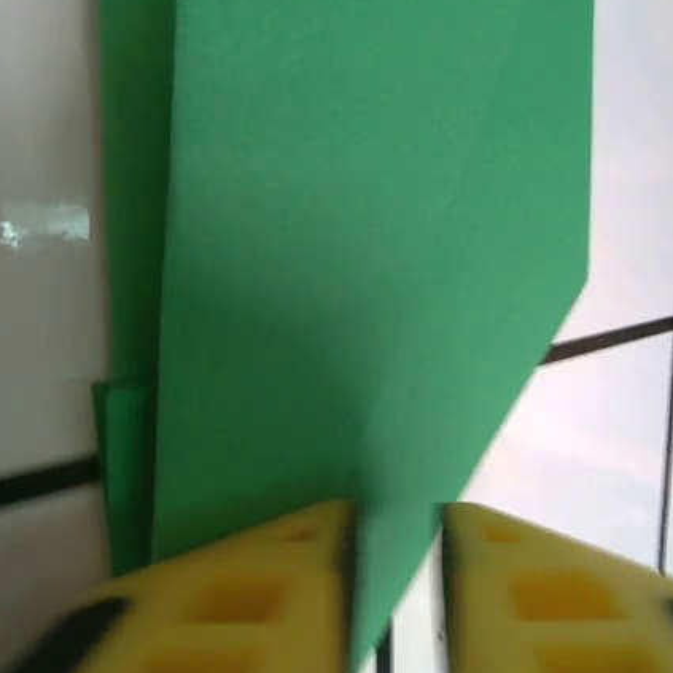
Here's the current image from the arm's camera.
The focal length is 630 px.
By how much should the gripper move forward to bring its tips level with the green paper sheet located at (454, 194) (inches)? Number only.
1.0
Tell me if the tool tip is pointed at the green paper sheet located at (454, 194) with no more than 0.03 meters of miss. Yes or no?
no
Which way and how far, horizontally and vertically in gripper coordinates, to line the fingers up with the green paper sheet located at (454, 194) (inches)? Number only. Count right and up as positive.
[0.3, 1.7]
